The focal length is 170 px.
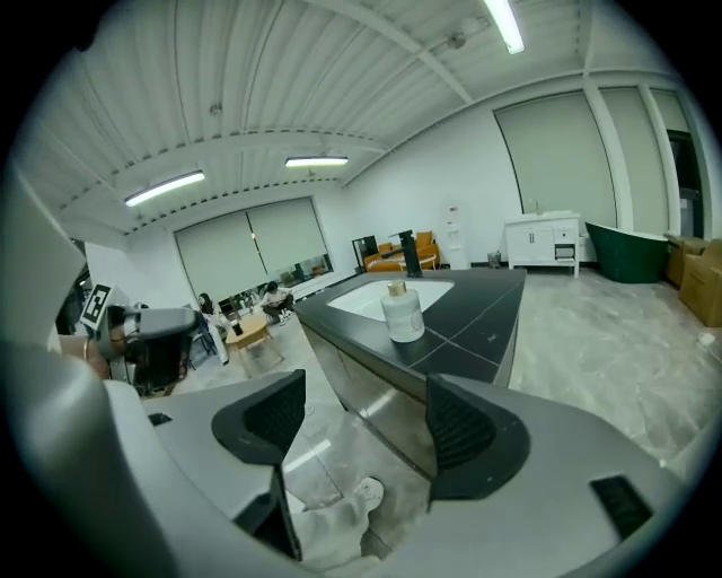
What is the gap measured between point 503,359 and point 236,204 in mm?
4931

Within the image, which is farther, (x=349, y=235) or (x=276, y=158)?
(x=349, y=235)

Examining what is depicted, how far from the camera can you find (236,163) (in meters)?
2.128

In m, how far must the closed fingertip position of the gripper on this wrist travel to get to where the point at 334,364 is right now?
0.562

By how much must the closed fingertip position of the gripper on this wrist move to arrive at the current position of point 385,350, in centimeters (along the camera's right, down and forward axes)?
(4.6, 5.4, 18.8)

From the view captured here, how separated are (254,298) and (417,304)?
4.209 metres

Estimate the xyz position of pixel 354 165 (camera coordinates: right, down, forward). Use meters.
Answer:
(-0.226, -3.321, 3.917)

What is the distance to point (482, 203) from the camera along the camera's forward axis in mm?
2419

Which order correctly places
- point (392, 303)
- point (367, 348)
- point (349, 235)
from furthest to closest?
point (349, 235)
point (367, 348)
point (392, 303)

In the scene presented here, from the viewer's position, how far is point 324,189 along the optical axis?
4.484 meters

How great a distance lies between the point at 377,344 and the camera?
0.319 m

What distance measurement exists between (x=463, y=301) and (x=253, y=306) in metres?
4.123

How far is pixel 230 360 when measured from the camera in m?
2.142

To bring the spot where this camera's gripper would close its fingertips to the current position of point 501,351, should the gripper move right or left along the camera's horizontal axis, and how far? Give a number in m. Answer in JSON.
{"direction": "right", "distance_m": 0.205}

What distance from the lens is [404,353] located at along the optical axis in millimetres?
270

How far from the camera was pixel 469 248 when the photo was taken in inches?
114.44

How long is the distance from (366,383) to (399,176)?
416.6 cm

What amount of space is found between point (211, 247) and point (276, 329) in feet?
8.492

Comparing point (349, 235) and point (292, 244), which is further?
point (349, 235)

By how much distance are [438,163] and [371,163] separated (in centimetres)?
165.7

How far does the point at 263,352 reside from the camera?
215.8 cm

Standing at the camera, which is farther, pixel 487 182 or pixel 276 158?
pixel 276 158

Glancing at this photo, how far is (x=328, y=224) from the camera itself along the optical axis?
4.718 metres

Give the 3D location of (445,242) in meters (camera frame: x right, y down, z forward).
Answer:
(1.692, -1.009, 3.267)

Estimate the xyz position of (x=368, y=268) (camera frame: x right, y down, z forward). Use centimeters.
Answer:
(13.8, -62.4, 464.4)

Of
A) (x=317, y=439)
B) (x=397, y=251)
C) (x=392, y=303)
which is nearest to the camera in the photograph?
(x=392, y=303)

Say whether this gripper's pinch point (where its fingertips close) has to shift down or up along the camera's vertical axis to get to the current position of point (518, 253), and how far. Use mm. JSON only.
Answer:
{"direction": "up", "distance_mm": 580}
